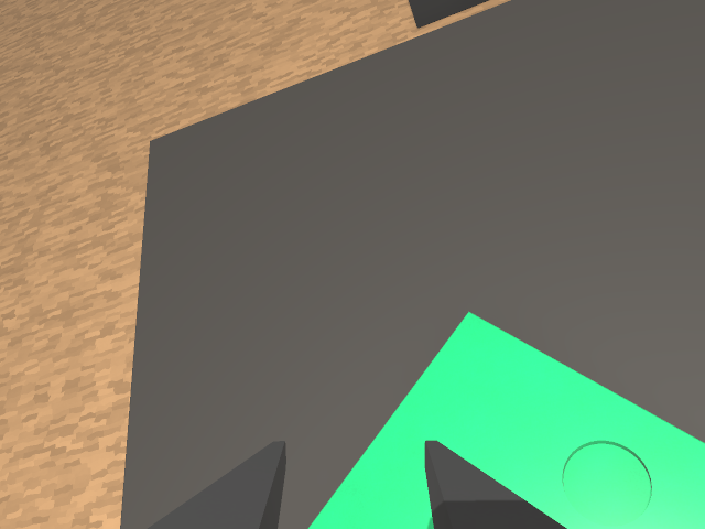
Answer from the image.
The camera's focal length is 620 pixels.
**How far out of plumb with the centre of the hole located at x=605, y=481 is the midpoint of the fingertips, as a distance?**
56 millimetres

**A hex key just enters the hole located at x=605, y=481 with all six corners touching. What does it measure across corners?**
34 millimetres

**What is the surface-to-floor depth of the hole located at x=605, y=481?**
5 millimetres

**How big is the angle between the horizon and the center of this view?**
53°

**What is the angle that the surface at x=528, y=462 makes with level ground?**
0°

